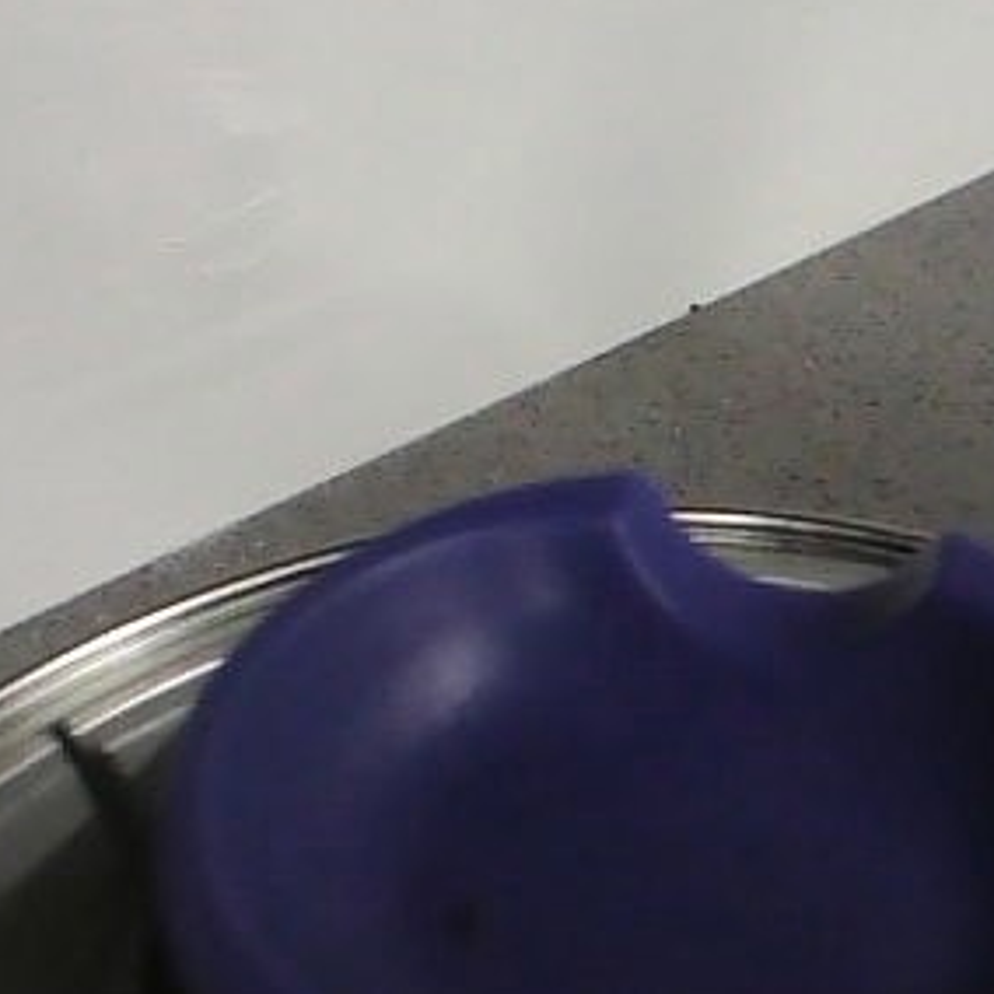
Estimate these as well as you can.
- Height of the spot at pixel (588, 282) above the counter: 25 mm
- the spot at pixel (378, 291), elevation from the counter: 50 mm
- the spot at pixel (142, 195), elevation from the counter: 94 mm
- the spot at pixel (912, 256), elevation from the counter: 0 mm
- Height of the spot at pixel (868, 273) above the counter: 0 mm
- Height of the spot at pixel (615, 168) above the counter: 57 mm
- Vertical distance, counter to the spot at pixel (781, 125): 50 mm
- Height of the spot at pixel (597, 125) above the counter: 71 mm
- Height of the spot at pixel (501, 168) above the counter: 70 mm
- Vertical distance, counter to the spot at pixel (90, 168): 104 mm
